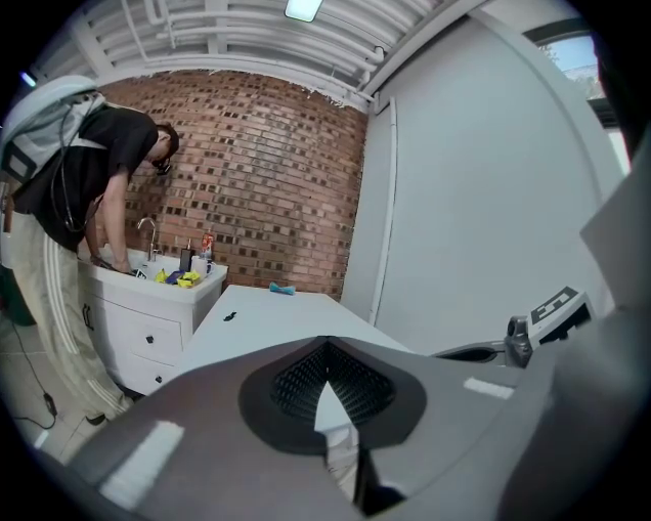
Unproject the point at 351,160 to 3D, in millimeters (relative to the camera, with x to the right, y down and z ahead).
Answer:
(218, -839, 1148)

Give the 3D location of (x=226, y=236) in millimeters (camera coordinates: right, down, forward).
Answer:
(-624, -149, 876)

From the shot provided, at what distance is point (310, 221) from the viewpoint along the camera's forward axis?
3.498ft

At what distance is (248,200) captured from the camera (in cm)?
90.3

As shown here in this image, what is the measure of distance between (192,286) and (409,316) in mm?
916

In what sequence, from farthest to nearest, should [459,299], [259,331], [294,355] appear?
[459,299] → [259,331] → [294,355]

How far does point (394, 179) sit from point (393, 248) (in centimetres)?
42.3

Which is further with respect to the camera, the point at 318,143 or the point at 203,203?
the point at 318,143

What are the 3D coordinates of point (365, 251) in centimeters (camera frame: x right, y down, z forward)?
(27.0, -6.2, 101.2)

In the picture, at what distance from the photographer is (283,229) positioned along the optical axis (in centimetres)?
100.2

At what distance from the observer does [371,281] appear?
921 millimetres

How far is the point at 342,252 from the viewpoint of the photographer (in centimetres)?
117.6

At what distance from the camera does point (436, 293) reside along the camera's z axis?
1.774ft

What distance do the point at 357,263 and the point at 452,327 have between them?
709 millimetres

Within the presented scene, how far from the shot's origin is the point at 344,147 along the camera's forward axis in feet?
3.660

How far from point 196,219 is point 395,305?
126.8 cm

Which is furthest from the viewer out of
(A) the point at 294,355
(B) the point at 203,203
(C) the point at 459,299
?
(B) the point at 203,203

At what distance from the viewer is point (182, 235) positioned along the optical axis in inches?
30.21

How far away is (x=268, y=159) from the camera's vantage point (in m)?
0.921

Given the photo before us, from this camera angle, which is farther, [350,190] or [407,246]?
[350,190]

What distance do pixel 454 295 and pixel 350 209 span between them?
0.930 meters

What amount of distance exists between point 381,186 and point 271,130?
35.29 inches

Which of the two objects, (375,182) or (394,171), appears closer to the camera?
(394,171)
